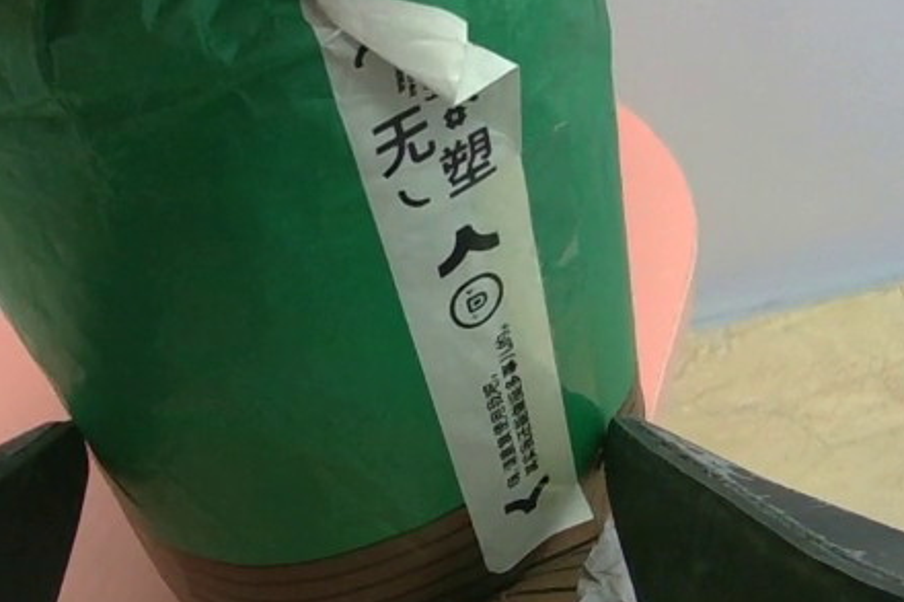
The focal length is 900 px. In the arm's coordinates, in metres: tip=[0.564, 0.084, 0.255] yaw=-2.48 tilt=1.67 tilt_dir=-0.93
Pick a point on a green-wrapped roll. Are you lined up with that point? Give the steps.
Green-wrapped roll: pixel (233, 177)
Spot straight below the gripper: (343, 428)
Gap right in the image ≈ 0.005 m, after correcting for the viewing angle (in raw pixels, the point is left of the landing spot)
Gap up in the image ≈ -0.025 m, after correcting for the viewing angle (in raw pixels, the point is above the landing spot)
Image right, in the arm's axes = (cos(yaw), sin(yaw)) = (cos(-2.48), sin(-2.48)) = (-0.789, -0.614)
Image up, in the arm's axes = (-sin(yaw), cos(yaw)) = (0.614, -0.789)
Move = gap right × image right + gap up × image up = 0.005 × (-0.789, -0.614) + (-0.025) × (0.614, -0.789) = (-0.019, 0.017) m
Goal = tip + move = (0.564, 0.084) + (-0.019, 0.017) = (0.545, 0.101) m
Distance to move = √((-0.019)² + 0.017²) = 0.025 m
Lined up (within 0.02 m)? 0.025 ≥ 0.02, so no
